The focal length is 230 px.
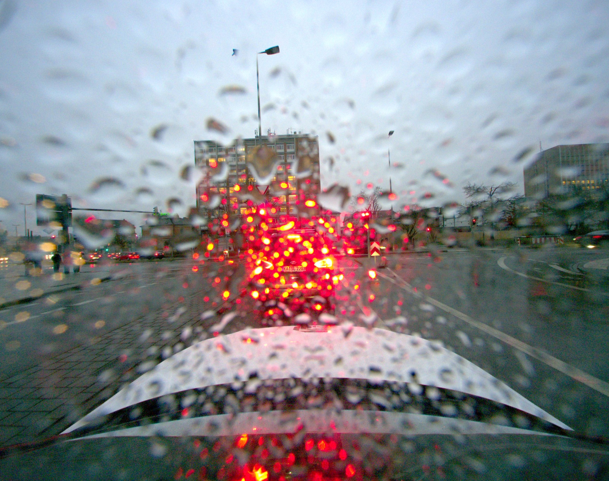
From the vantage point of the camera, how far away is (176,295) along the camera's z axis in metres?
6.78

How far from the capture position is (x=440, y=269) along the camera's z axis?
35.6ft

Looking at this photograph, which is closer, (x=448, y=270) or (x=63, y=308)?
(x=63, y=308)

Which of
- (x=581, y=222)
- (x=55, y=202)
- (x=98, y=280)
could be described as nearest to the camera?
(x=98, y=280)

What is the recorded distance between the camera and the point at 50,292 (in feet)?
28.0

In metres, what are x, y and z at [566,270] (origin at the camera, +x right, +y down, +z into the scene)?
(10.48, 1.26, 9.26)

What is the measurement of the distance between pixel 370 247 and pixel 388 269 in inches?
57.7

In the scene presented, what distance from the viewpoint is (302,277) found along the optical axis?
15.7ft

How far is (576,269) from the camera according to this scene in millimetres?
9098

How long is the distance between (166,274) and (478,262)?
199ft

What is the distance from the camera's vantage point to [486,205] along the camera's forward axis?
152 feet

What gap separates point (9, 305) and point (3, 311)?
1.21 metres

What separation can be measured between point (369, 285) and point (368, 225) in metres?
3.20

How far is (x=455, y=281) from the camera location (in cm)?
776

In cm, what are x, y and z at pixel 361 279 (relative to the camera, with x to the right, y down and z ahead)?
(289, 217, 1246)

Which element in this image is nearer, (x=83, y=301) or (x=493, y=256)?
(x=83, y=301)

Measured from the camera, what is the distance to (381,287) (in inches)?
477

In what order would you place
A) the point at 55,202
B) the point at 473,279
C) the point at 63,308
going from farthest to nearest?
the point at 55,202 → the point at 473,279 → the point at 63,308

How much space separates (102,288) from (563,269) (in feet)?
62.0

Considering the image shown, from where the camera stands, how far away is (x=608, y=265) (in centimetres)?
951

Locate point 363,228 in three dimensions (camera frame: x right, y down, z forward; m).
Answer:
(3.05, -0.57, 12.60)

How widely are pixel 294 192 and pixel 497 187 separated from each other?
166 feet

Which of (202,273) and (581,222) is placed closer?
(202,273)
